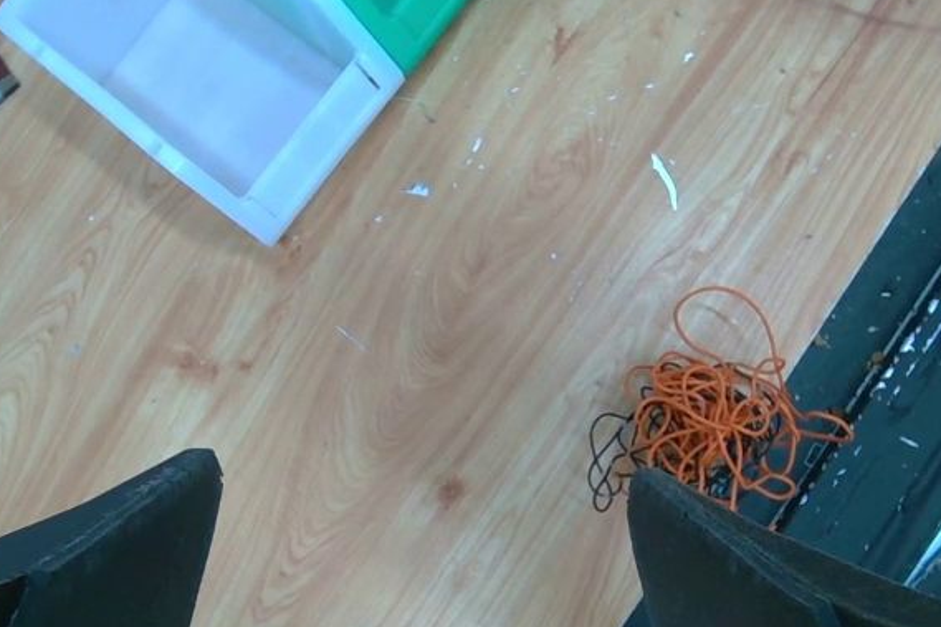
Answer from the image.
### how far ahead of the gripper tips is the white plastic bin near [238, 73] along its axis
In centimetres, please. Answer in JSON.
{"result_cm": 33.8}

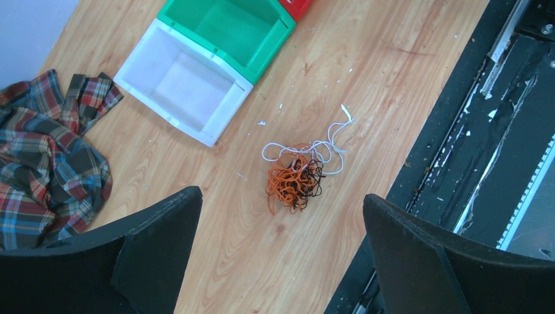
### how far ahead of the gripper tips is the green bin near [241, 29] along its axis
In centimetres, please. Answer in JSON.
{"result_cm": 41.2}

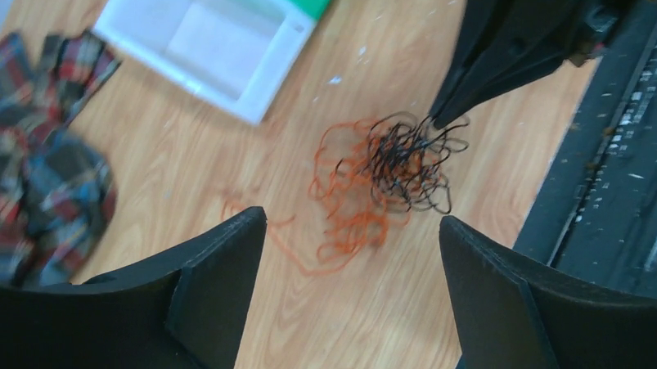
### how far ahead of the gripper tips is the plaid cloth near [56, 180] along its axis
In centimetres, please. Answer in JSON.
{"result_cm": 17.1}

